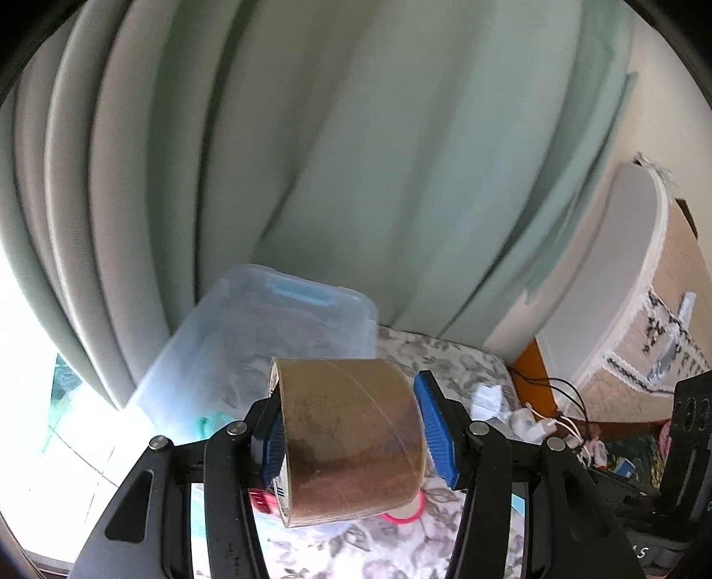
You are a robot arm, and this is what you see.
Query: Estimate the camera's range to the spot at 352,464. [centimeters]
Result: That's 8.7 cm.
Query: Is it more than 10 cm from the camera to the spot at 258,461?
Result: nope
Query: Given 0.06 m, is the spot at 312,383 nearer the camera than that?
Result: nope
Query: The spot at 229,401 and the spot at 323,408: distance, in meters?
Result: approx 0.346 m
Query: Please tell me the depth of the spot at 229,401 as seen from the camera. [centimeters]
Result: It's about 36.8 cm away.
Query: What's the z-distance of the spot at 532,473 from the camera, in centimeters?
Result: 5.8 cm from the camera.
